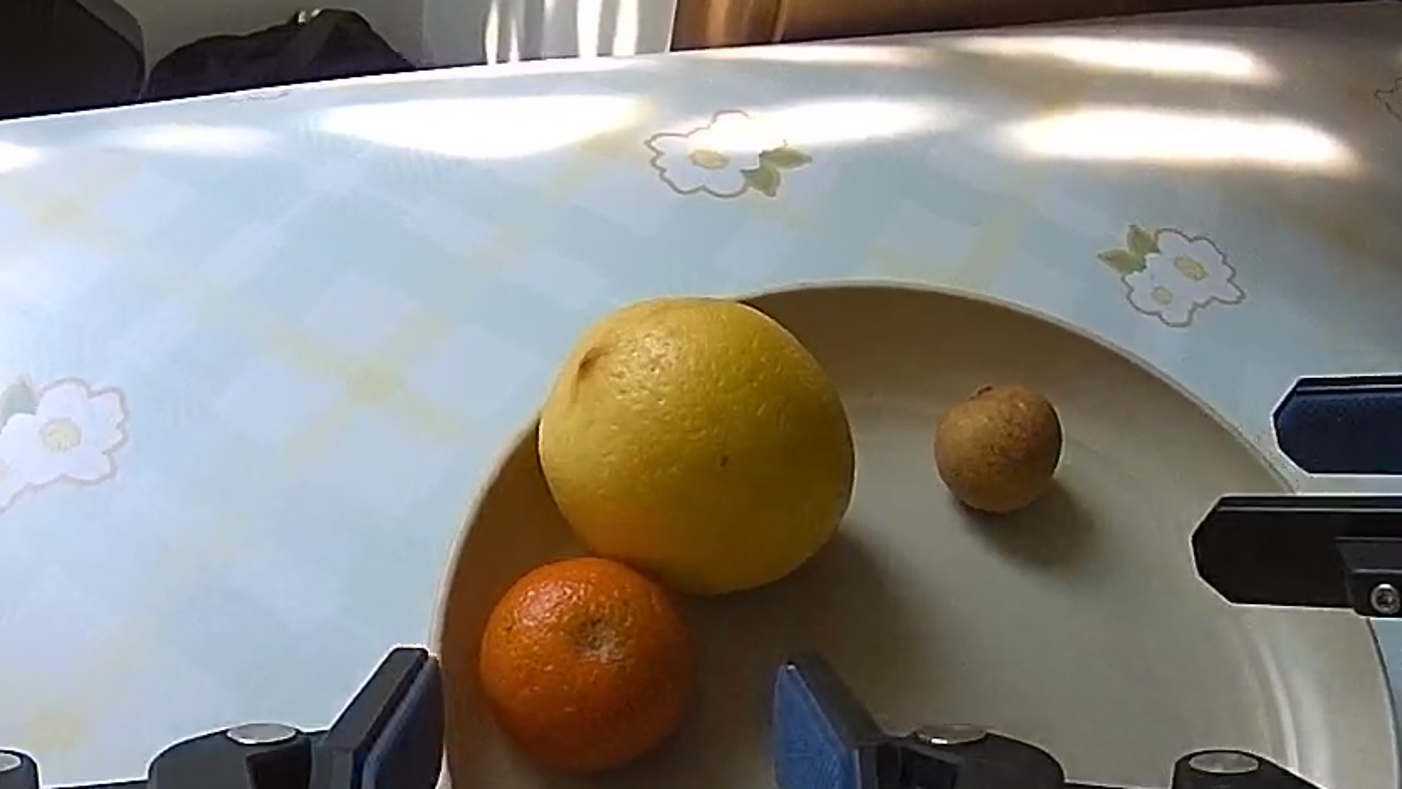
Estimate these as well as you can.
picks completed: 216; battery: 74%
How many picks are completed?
216 picks.
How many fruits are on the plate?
There are three fruits on the plate.
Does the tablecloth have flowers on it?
Yes, the tablecloth has a flower pattern.
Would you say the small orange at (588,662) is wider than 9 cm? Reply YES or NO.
NO
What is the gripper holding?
The gripper isn't holding anything.
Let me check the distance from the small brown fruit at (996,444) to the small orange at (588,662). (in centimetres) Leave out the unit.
10.5
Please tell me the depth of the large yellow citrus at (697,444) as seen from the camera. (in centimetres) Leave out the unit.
22.0
